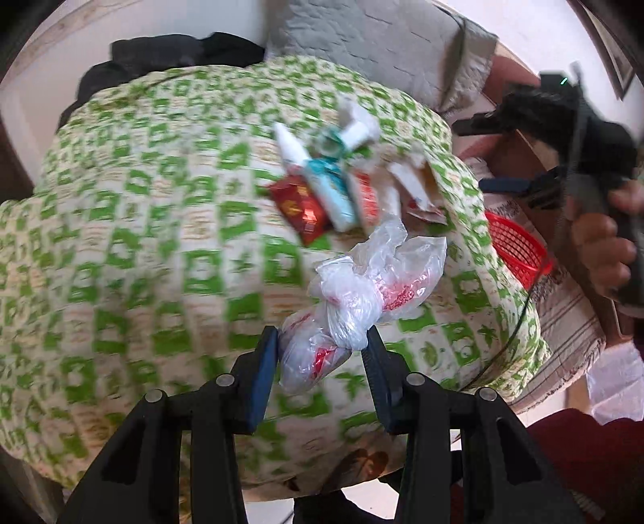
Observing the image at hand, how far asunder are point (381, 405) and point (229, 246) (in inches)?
6.87

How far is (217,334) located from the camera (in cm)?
17.2

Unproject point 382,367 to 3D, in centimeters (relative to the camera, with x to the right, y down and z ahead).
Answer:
(2.3, 3.7, 8.5)

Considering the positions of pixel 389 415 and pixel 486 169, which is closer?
pixel 389 415

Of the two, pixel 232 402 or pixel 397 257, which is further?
pixel 397 257

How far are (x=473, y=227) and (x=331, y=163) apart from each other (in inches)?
10.01

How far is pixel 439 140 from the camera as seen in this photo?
1.868 ft

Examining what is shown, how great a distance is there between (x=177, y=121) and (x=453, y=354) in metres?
0.504

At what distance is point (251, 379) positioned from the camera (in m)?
0.078

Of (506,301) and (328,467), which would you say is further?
(328,467)

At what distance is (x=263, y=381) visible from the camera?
0.274ft

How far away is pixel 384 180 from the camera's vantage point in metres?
0.209

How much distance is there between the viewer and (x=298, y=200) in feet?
0.714

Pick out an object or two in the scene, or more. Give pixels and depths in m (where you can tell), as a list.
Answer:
- red basket (519,250): 0.433 m
- knotted clear plastic bag (362,294)
- green checked quilt (141,242): 0.214 m

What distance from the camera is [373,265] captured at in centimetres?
10.7

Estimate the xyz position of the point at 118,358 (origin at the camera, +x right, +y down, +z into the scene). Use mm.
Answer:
(-166, 74, 142)

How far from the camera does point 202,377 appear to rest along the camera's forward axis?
15.3 centimetres

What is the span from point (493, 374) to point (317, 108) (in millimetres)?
484
